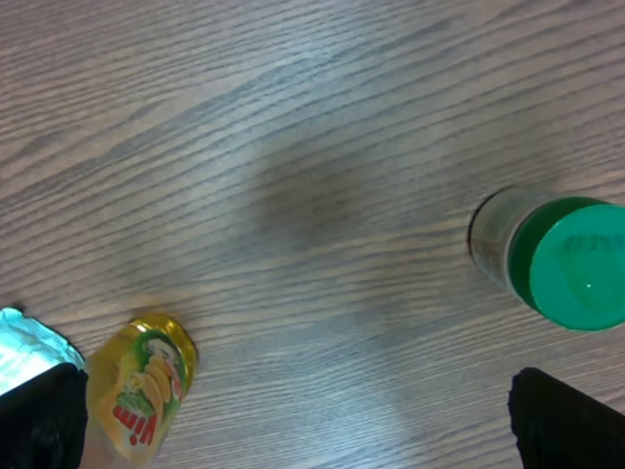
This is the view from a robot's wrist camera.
Q1. Determine whether the spot at pixel (339, 373) or the spot at pixel (509, 38) is closer to the camera. Reply in plain English.
A1. Between the spot at pixel (339, 373) and the spot at pixel (509, 38), the lens is nearest to the spot at pixel (509, 38).

Q2. The spot at pixel (245, 262) to the spot at pixel (314, 145), how far in cm? Reply in plain English.
A2. The direct distance between the spot at pixel (245, 262) and the spot at pixel (314, 145) works out to 9.2 centimetres.

Q3. Please report the distance between the lens and the spot at pixel (245, 262). Measure in cm. Reply in plain English.
A3. The spot at pixel (245, 262) sits 29.1 centimetres from the camera.

Q4. Does the spot at pixel (590, 20) lie beyond 65 centimetres of the camera?
A4. No.

Q5. What's the camera depth reading for the spot at pixel (24, 179) in cm? Reply in plain English.
A5. From the lens, the spot at pixel (24, 179) is about 27.8 centimetres away.

Q6. Straight-line distance, the spot at pixel (590, 20) to the spot at pixel (24, 179) in cm? Reply in plain English.
A6. Measured point to point, the spot at pixel (590, 20) and the spot at pixel (24, 179) are 37.9 centimetres apart.

Q7. the depth at the spot at pixel (451, 57) in cm? Reply in plain English.
A7. From the lens, the spot at pixel (451, 57) is about 26.5 centimetres away.

